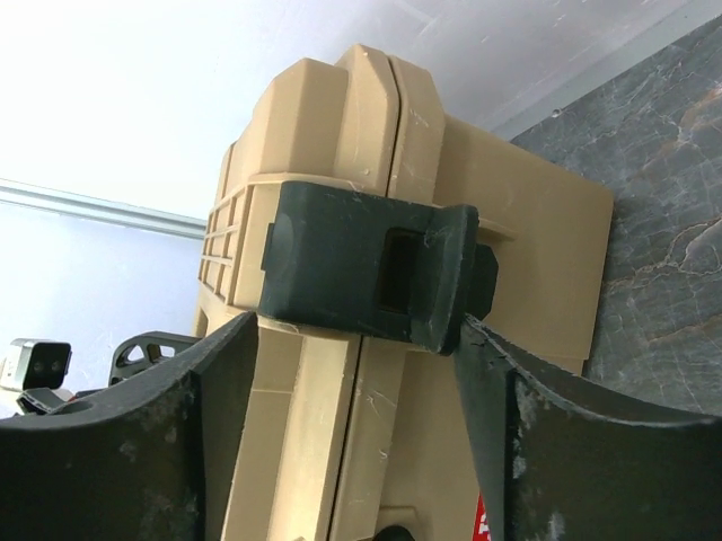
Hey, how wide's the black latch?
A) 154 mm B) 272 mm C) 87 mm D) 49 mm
D
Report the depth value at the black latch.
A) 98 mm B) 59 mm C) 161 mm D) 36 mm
C
